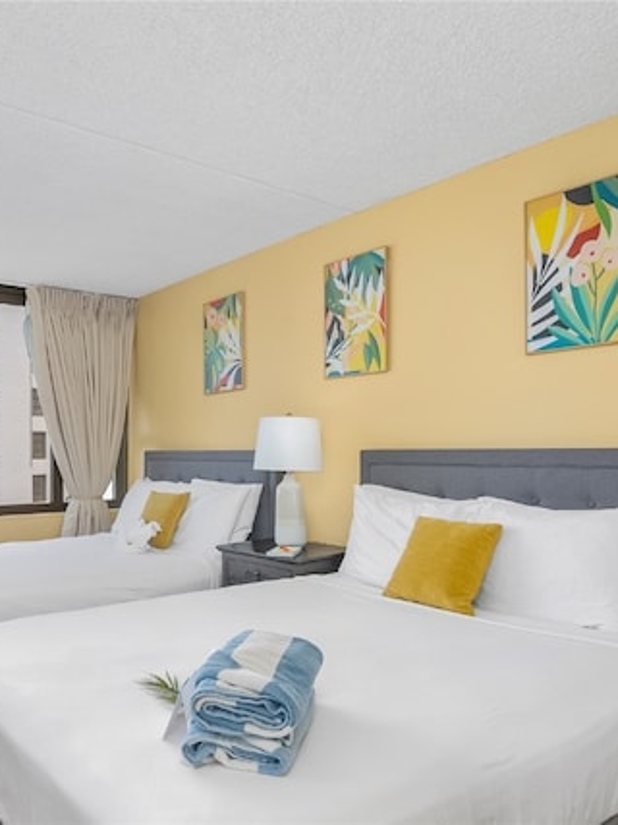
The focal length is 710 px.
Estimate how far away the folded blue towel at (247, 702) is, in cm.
139.4
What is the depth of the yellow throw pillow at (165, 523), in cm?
411.1
